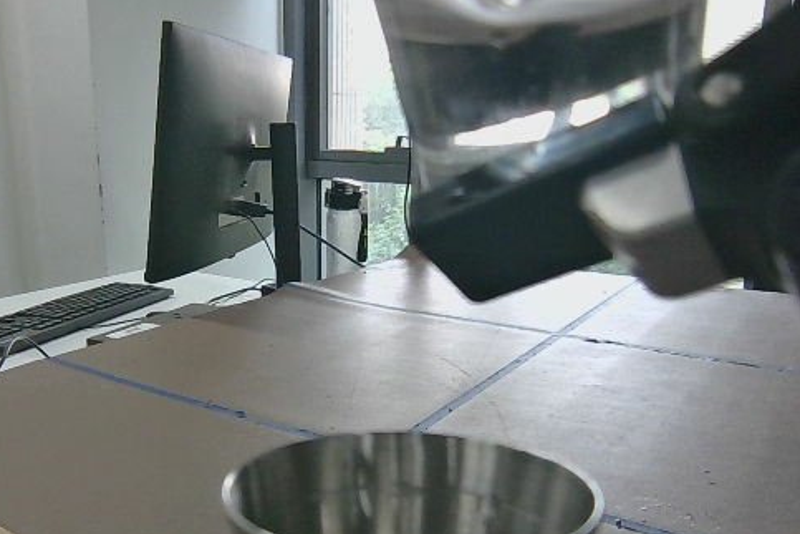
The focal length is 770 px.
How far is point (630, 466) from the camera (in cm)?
55.3
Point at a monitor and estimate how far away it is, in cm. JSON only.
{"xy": [221, 88], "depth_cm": 105.9}
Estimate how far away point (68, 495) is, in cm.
50.7
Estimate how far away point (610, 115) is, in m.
0.159
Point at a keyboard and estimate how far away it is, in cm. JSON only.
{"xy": [67, 314], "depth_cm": 130.5}
